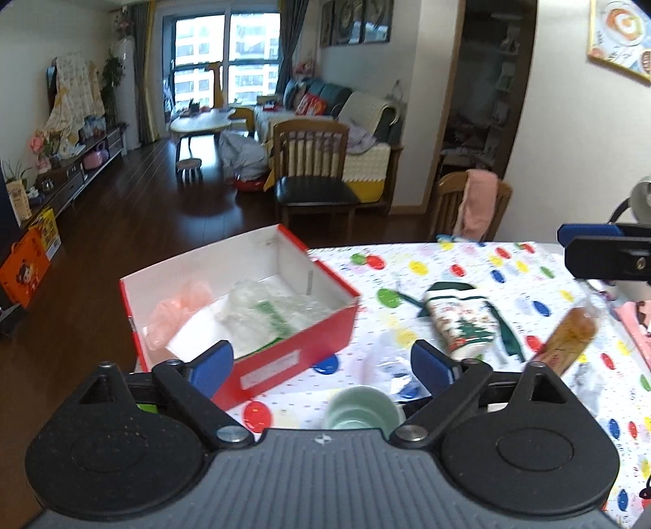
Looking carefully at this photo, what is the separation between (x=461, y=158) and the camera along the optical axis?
9.807 ft

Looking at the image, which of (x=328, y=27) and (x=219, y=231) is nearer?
(x=219, y=231)

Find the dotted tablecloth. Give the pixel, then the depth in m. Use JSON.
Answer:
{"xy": [467, 268], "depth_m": 0.630}

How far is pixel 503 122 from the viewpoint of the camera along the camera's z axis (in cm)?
239.0

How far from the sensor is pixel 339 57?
9.098 ft

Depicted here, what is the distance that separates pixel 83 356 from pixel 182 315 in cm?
125.2

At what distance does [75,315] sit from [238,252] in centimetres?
145.9

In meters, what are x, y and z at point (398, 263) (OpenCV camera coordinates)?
(0.159, -0.018, 0.620)

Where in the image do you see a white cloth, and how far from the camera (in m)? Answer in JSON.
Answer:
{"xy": [191, 333], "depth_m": 0.335}

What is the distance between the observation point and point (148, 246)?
178.7 centimetres

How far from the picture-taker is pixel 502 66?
86.35 inches

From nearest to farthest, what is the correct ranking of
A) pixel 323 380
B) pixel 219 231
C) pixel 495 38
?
1. pixel 323 380
2. pixel 219 231
3. pixel 495 38

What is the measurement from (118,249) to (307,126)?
1472 mm

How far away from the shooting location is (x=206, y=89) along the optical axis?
12.645 ft

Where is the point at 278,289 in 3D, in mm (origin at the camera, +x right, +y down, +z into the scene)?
(-78, 32, 541)

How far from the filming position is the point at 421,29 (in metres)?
1.452

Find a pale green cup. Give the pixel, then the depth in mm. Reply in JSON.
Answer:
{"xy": [358, 411], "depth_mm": 338}

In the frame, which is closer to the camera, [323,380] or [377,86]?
[323,380]

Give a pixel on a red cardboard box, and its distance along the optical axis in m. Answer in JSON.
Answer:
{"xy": [293, 358], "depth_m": 0.362}

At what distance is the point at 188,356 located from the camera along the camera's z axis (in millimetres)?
321

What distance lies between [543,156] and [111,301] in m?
2.188

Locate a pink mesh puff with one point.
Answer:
[175, 309]

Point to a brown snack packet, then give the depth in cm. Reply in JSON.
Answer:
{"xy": [570, 337], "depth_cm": 31.9}
